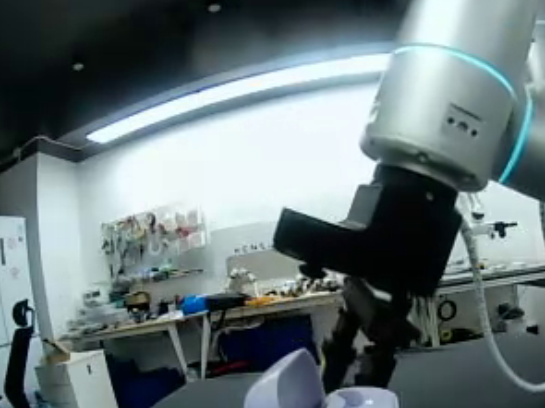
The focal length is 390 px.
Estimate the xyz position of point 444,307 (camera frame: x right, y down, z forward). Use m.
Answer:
(1.187, 0.698, 2.447)

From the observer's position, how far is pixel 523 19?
215 millimetres

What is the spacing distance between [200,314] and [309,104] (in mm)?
1990

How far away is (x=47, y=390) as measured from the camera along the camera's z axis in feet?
7.363

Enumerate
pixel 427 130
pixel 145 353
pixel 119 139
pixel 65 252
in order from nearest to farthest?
pixel 427 130
pixel 145 353
pixel 65 252
pixel 119 139

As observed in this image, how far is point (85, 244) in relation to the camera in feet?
12.322

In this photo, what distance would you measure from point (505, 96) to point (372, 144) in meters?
0.097

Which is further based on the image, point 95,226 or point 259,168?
point 95,226

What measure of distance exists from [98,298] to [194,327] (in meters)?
1.062

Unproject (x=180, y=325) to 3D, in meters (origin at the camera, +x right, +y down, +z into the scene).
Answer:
(-0.794, 0.960, 3.071)

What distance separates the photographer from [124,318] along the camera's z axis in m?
3.100

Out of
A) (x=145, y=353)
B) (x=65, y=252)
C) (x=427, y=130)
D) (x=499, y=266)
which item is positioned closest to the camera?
(x=427, y=130)

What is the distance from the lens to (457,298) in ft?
8.422

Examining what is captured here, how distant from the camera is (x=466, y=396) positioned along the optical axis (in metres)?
0.376

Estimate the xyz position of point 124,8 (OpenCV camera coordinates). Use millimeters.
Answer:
(-1332, -1727, 2892)

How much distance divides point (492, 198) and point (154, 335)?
3.062 metres

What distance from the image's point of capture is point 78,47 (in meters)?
3.154

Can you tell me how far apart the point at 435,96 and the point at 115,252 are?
3.797 meters

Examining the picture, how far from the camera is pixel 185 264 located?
337.5 cm

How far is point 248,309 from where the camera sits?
2.625m

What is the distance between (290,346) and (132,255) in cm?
179.8

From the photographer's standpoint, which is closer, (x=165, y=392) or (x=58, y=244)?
(x=165, y=392)
